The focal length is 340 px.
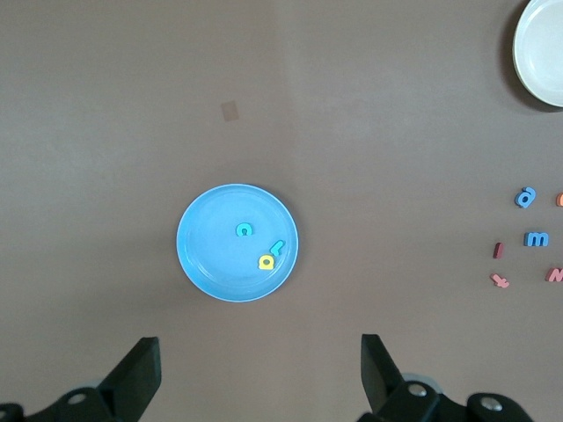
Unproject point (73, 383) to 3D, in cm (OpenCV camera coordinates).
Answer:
(-37.9, 30.4, 60.7)

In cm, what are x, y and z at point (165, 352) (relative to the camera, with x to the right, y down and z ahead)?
(-21.1, 24.5, 60.3)

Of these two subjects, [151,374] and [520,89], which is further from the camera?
[520,89]

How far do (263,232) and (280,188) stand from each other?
0.079m

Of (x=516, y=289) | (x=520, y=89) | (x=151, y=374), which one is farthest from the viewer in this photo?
(x=516, y=289)

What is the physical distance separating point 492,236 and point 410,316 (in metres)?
0.198

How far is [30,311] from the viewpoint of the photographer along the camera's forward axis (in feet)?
1.920

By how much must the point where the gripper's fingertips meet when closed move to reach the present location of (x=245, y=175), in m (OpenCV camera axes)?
(-0.053, -0.127, 0.398)

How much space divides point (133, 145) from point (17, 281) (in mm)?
311

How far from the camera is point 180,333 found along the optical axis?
59.9 centimetres

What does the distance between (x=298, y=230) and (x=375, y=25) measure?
1.144 feet

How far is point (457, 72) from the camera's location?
1.794 feet

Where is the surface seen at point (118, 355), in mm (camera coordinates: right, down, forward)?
(-295, 251, 602)

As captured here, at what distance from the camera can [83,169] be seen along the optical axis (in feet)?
1.813

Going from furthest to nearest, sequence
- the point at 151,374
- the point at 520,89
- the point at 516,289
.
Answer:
the point at 516,289
the point at 520,89
the point at 151,374

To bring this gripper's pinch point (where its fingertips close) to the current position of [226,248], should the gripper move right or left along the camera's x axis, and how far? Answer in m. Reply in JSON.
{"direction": "left", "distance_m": 0.087}

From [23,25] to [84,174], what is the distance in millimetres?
237

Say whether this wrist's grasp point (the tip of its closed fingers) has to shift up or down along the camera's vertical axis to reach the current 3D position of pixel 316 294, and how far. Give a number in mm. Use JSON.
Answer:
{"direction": "down", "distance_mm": 76}

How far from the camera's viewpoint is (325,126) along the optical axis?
1.818ft

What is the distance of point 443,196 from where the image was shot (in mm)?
577

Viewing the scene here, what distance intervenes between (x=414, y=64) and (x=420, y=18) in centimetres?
6.9

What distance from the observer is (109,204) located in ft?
1.845

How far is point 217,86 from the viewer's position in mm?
540

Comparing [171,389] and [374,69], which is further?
[171,389]

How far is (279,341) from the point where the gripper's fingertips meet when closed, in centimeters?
47.2

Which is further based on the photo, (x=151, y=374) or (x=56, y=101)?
(x=56, y=101)

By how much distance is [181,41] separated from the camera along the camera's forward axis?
0.528 m
